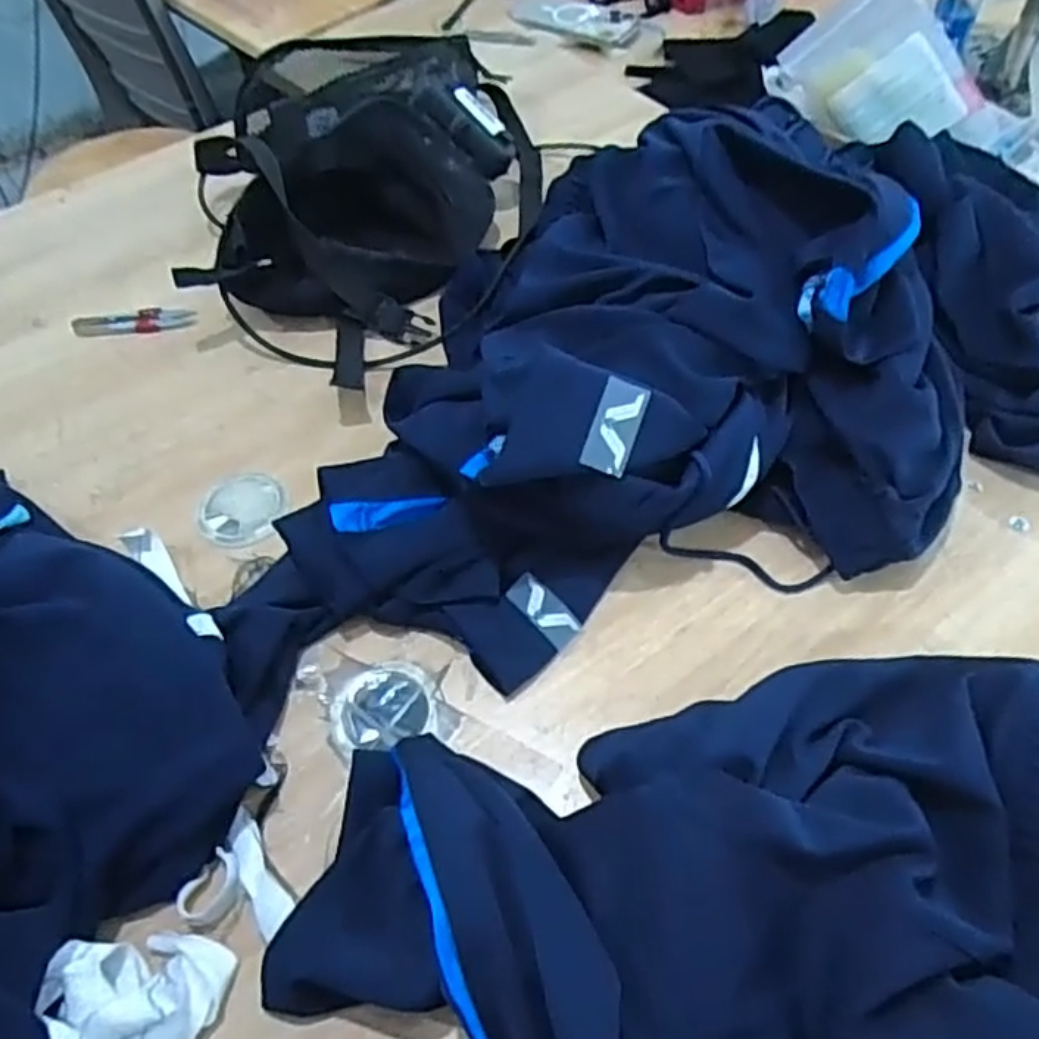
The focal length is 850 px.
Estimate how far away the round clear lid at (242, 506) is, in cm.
61.0
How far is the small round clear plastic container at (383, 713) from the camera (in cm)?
51.8
